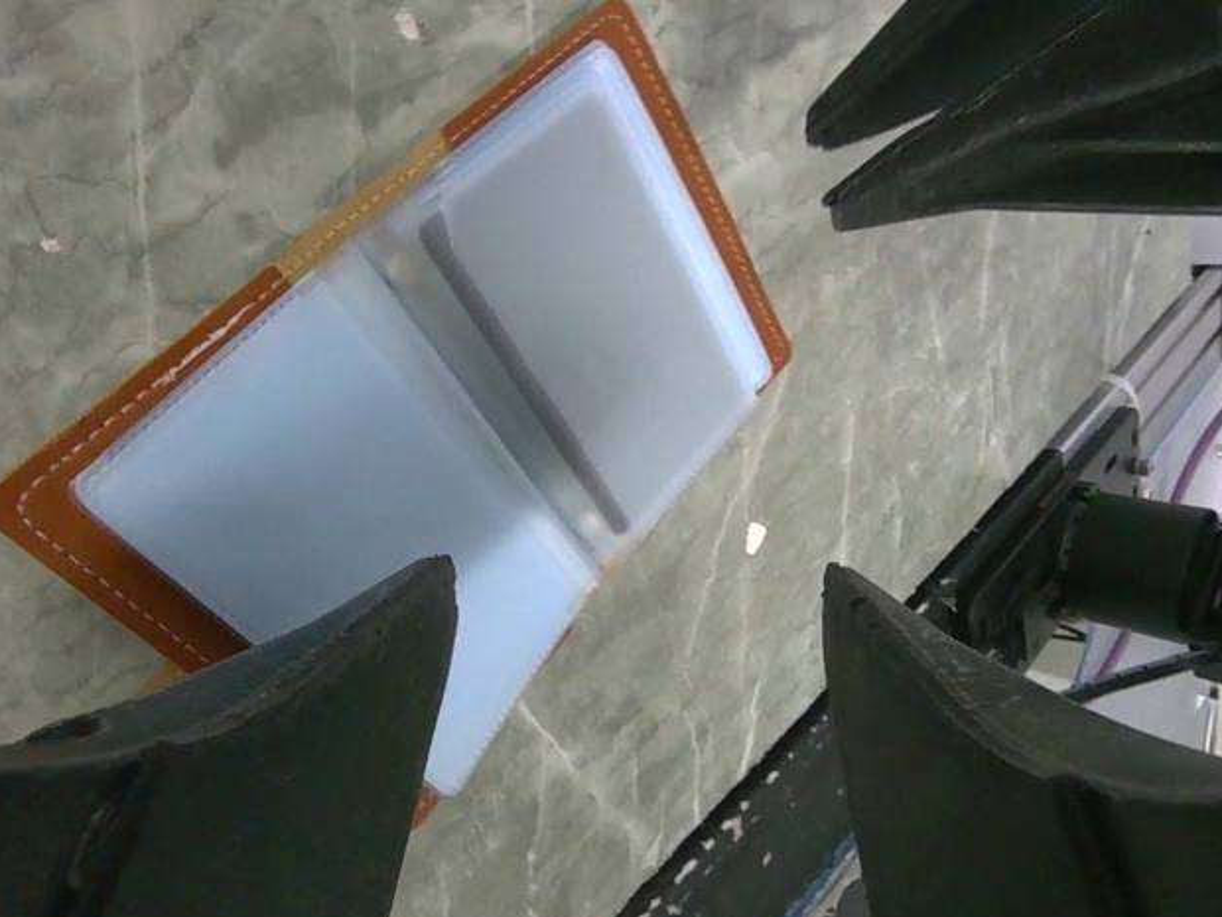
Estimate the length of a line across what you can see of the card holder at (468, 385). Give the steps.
True size ≈ 15.8 cm
Edges: (190, 667), (734, 227)
Size in pixels = √((734 − 190)² + (667 − 227)²) = 700 px
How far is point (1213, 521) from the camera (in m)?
0.366
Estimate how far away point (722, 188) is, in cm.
22.6
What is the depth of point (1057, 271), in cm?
38.8
